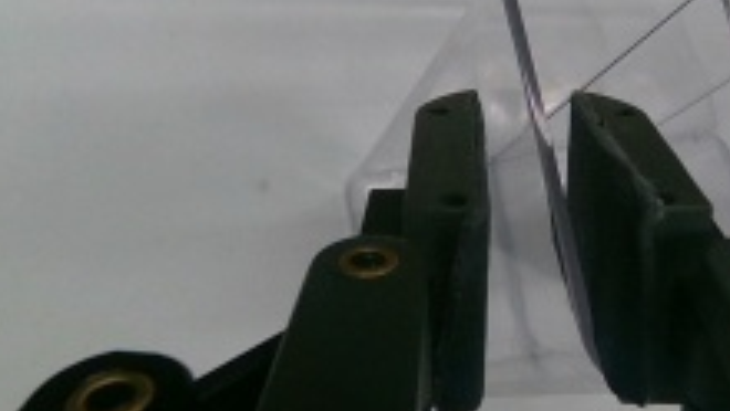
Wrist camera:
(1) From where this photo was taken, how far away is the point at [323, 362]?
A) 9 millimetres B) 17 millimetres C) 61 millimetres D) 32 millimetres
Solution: C)
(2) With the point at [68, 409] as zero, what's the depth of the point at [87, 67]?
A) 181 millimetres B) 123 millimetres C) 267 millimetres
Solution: B)
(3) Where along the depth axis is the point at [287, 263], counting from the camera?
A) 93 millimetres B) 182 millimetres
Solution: B)
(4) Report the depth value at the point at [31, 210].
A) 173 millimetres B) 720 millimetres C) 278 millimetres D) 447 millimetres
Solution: A)
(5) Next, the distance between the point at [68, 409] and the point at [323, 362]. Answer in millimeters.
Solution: 20 millimetres
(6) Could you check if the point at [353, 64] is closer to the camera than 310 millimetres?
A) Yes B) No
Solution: A)
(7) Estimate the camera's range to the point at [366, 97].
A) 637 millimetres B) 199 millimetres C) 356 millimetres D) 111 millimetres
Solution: B)
